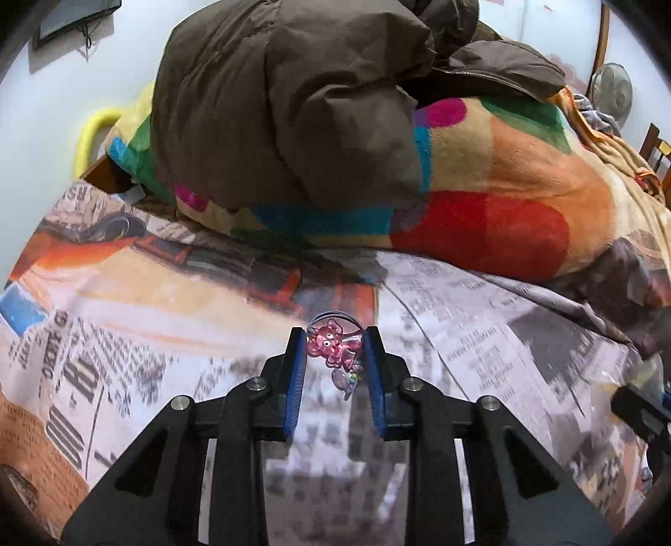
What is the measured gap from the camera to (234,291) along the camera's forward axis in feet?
0.459

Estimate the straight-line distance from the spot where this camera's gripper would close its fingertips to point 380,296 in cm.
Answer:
3.3

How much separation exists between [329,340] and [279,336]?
0.083 ft

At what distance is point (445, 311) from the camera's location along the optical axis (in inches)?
5.33

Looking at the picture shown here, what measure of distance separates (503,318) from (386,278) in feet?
0.270

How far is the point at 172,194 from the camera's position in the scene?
270mm

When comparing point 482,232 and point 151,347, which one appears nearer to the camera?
point 151,347

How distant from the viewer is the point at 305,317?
0.127 meters

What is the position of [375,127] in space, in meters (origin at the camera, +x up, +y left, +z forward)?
(0.054, -0.015, 0.085)

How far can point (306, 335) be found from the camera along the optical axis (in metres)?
0.119

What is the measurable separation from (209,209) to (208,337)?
0.175 metres

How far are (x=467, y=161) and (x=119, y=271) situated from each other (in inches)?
10.95

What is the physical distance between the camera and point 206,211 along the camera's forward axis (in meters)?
0.251

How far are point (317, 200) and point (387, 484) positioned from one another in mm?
132

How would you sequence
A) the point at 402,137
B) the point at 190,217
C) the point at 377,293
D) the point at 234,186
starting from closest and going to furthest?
the point at 402,137 < the point at 234,186 < the point at 377,293 < the point at 190,217

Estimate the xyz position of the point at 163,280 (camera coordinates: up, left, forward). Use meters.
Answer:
(-0.006, 0.116, 0.144)

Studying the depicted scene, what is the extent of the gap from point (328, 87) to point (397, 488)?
158mm

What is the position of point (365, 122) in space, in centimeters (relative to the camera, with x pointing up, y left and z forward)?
(5.4, -1.0, 8.2)

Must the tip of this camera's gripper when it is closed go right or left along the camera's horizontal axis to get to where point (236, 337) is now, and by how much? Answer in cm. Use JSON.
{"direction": "left", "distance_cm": 5.2}

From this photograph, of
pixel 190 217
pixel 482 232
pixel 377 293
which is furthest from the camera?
pixel 190 217

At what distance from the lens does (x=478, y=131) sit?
0.492ft

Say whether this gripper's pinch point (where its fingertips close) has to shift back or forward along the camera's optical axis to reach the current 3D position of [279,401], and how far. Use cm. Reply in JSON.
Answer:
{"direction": "back", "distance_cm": 5.7}

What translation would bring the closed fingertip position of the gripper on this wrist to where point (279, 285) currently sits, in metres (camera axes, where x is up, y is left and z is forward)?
(0.027, 0.032, 0.011)

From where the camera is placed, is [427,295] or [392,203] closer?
[392,203]

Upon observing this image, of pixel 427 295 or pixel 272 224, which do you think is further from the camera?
pixel 272 224

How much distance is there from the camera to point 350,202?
115 mm

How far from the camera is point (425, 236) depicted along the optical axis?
195 millimetres
